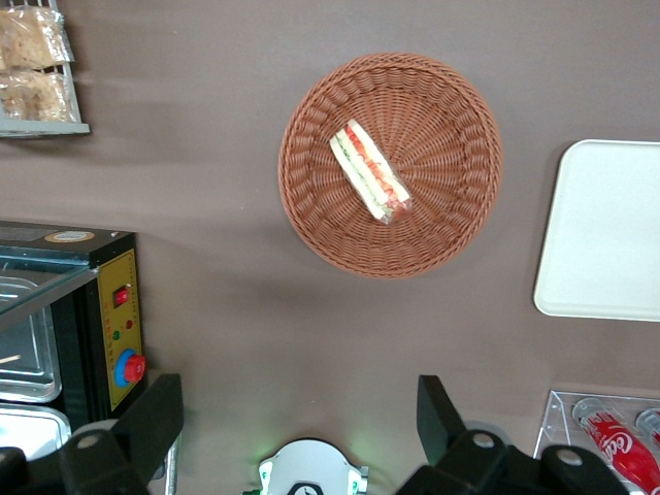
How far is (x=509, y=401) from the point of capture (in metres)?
0.679

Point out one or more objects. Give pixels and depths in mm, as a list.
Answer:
- yellow panel (113, 319): 577 mm
- round reddish-brown wicker basket (309, 205): 575 mm
- sandwich (369, 170): 488 mm
- cream rectangular tray (608, 227): 585 mm

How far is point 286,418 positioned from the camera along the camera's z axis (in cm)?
71.2

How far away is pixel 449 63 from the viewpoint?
21.00 inches

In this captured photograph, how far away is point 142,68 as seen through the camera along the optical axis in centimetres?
55.5

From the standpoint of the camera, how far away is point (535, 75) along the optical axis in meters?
0.532

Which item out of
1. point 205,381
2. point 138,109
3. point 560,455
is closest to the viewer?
point 560,455

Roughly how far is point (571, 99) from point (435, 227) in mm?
248

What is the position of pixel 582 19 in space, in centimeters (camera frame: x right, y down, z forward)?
(32.0, -30.0, 51.1)

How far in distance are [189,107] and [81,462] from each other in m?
0.555

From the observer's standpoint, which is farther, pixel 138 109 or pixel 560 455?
pixel 138 109

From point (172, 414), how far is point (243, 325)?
53.3 centimetres

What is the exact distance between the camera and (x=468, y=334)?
0.647 metres

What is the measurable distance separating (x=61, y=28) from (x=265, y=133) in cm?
28.8

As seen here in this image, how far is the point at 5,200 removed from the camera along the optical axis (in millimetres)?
620

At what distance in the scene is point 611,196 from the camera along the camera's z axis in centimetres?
57.2

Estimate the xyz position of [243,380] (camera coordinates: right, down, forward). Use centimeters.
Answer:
(-15.5, 22.1, 69.3)

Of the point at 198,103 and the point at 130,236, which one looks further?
the point at 130,236
